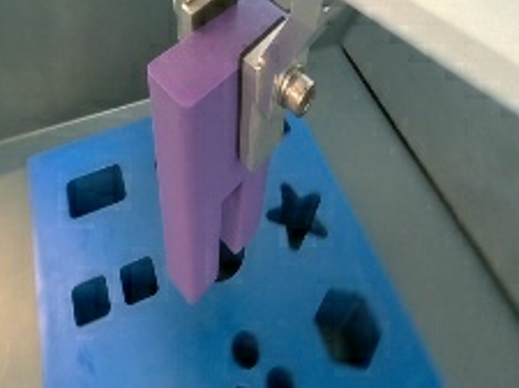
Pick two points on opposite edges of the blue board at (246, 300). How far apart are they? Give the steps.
Actual span ~ 23.8 cm
Edge pixels: (39, 315), (393, 291)
Span in pixels = sqrt((393 - 39)**2 + (315 - 291)**2) = 355 px
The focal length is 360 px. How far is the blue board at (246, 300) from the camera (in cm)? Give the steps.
Depth = focal length * actual span / span in pixels = 360 * 23.8 / 355 = 24.1 cm
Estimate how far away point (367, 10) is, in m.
0.071
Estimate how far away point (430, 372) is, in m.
0.223
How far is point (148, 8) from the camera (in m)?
0.353
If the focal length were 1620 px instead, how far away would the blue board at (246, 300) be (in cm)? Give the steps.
Depth = focal length * actual span / span in pixels = 1620 * 23.8 / 355 = 108.6 cm
